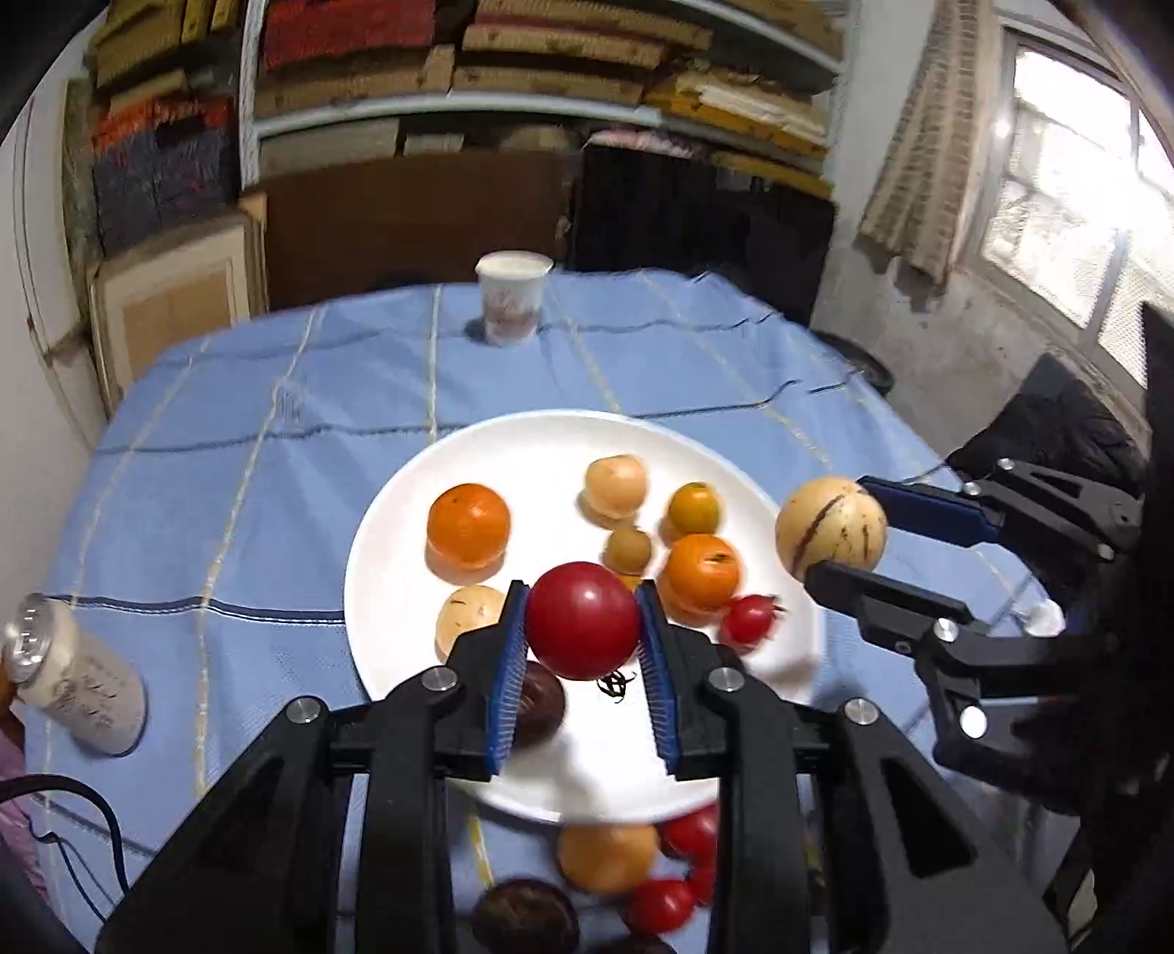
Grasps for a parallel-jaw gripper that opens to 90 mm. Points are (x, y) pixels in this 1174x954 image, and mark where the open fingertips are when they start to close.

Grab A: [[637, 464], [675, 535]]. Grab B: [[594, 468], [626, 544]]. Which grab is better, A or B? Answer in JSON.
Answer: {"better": "B", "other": "slips"}

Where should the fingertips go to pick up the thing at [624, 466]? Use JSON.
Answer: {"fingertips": [[570, 502], [654, 497]]}

